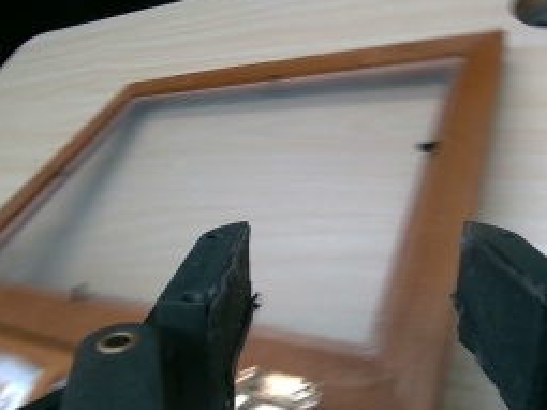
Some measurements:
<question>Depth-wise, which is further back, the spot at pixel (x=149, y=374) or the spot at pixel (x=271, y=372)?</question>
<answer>the spot at pixel (x=271, y=372)</answer>
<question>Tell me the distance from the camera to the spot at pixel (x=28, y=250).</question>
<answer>309 millimetres</answer>
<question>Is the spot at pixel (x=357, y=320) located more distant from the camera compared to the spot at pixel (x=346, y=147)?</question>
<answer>no</answer>
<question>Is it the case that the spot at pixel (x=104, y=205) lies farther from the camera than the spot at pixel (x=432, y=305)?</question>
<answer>yes</answer>
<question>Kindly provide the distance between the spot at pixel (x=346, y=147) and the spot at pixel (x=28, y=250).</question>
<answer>213 millimetres</answer>
